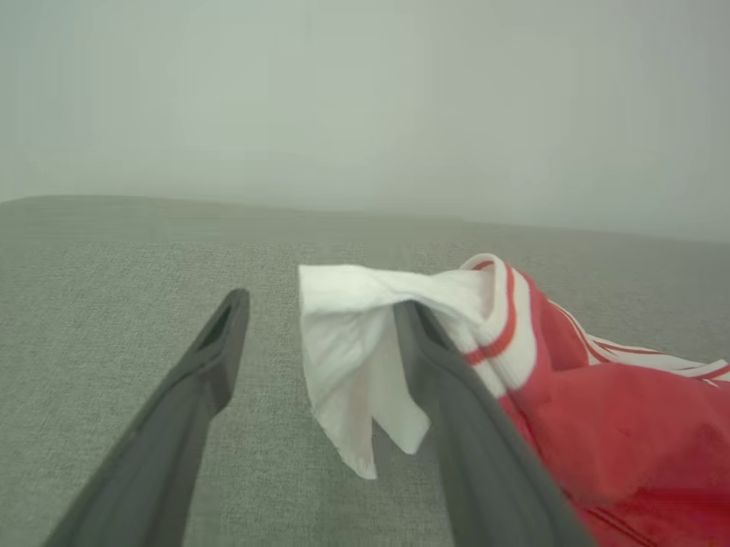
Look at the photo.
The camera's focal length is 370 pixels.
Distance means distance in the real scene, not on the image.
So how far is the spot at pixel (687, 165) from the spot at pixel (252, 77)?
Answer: 58.7 cm.
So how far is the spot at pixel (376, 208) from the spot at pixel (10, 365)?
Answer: 44.1 cm.
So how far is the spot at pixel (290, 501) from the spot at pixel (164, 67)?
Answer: 46.3 cm.
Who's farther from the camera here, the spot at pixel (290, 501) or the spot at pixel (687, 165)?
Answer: The spot at pixel (687, 165).
